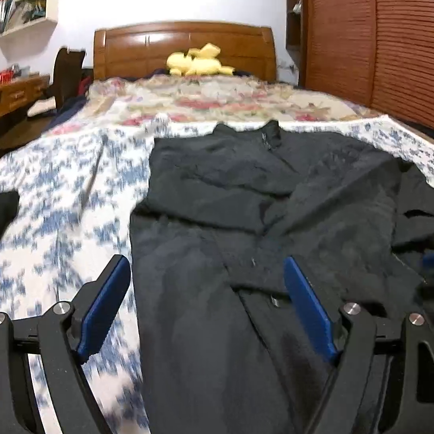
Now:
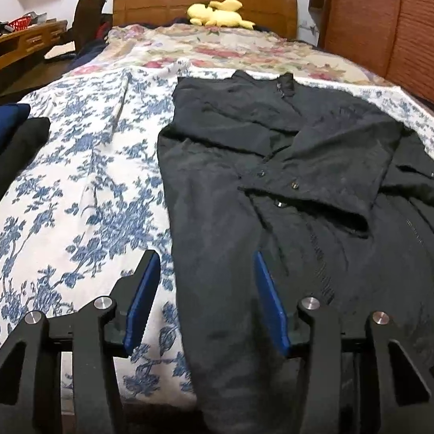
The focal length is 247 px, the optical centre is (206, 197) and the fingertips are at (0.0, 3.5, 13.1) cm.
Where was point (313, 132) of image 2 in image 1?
[309, 191]
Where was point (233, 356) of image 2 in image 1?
out of view
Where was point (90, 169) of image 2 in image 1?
[53, 260]
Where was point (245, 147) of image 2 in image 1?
[233, 223]
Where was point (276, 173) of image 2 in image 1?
[272, 257]
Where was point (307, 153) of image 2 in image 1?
[306, 221]
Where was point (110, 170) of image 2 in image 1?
[76, 262]
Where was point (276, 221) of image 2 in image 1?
[273, 328]
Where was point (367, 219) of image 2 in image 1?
[383, 303]
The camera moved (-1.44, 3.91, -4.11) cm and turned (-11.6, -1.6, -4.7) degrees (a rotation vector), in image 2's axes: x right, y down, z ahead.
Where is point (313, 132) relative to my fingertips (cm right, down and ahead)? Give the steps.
In image 1: (309, 191)
Lens distortion: too large to triangulate
Depth ≈ 31.0 cm
Right of the camera ≈ 14.9 cm
Down from the camera ≈ -9.0 cm
Offset = (right, down, depth) - fingertips = (14.9, -9.0, 31.0) - (0.0, 3.5, 13.1) = (14.9, -12.5, 17.9) cm
Between the fingers? no
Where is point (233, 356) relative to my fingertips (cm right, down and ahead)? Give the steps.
In image 1: out of view, so can't triangulate
Depth ≈ 11.5 cm
Right of the camera ≈ 1.5 cm
Down from the camera ≈ 8.8 cm
Offset = (right, down, depth) - fingertips = (1.5, 8.8, 11.5) - (0.0, 3.5, 13.1) = (1.5, 5.3, -1.6) cm
Between the fingers? no
